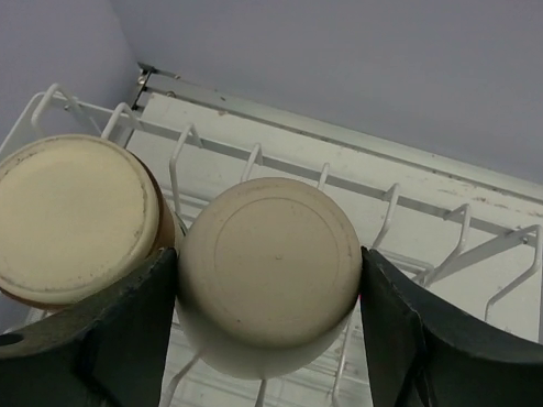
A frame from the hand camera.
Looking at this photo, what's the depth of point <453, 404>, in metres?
0.067
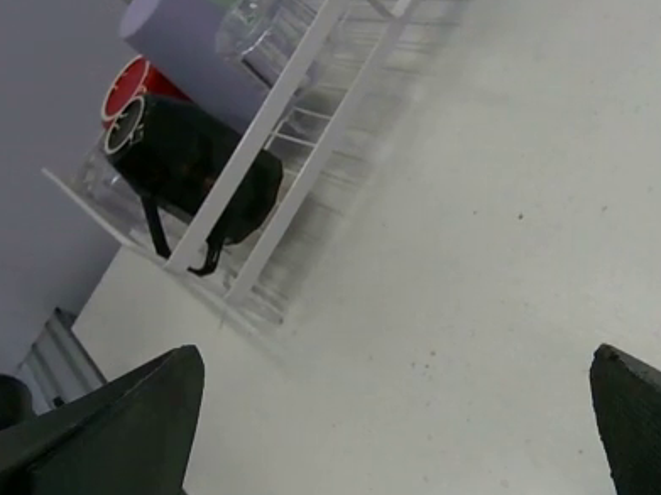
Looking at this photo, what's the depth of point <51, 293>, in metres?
0.804
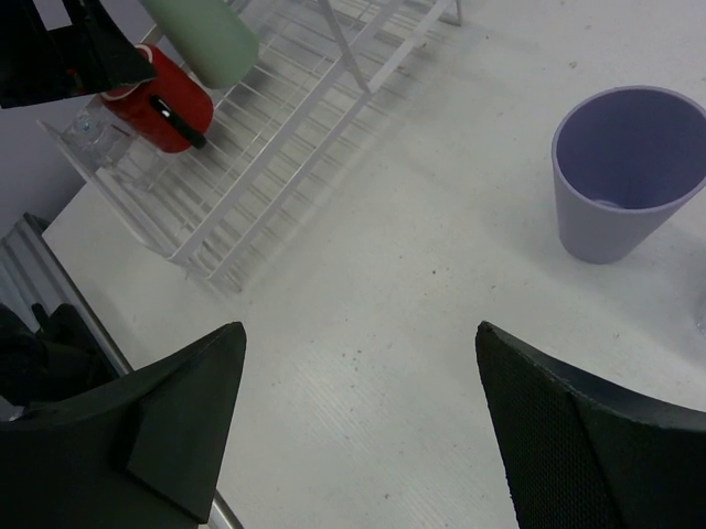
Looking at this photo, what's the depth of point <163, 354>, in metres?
0.474
